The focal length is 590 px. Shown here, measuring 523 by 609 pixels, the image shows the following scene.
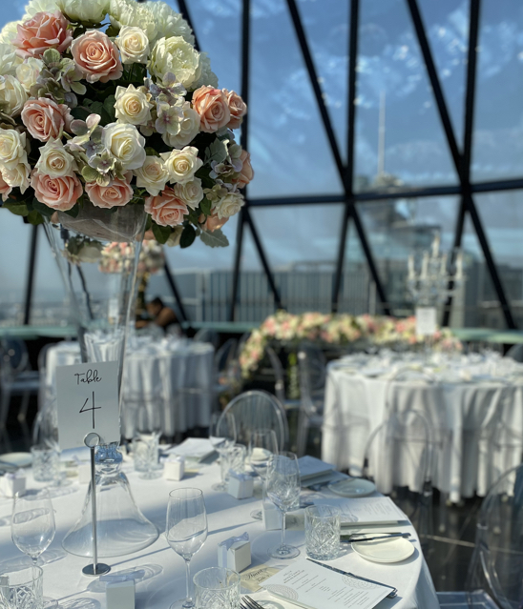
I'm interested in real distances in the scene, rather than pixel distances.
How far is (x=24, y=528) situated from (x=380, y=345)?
5175mm

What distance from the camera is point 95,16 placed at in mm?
1403

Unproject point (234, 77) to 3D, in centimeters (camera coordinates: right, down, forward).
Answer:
(-39, -327, 852)

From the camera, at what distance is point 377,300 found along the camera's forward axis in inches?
347

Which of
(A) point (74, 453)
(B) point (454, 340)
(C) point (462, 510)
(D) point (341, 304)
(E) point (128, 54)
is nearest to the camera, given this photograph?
(E) point (128, 54)

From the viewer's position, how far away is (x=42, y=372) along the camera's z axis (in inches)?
237

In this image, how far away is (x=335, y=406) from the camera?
465cm

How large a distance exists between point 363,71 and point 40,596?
8.06 metres

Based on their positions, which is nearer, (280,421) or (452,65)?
(280,421)

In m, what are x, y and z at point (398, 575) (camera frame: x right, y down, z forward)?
(0.32, 0.64, 1.40)

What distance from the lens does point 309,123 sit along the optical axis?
8716 mm

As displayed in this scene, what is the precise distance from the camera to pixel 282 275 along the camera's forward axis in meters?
9.37

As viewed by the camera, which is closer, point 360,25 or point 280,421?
point 280,421

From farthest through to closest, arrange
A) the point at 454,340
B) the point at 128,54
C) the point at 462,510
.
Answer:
the point at 454,340 > the point at 462,510 > the point at 128,54

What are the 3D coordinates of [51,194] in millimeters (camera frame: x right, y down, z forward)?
(-470, -245, 1316)

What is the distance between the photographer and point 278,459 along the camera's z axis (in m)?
1.67

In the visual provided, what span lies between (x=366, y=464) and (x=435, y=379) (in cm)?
148

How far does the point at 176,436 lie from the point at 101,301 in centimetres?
422

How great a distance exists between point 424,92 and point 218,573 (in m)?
7.91

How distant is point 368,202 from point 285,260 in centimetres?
158

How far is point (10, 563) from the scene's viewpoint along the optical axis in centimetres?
146

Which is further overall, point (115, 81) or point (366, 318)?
point (366, 318)

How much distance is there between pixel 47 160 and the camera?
129 centimetres
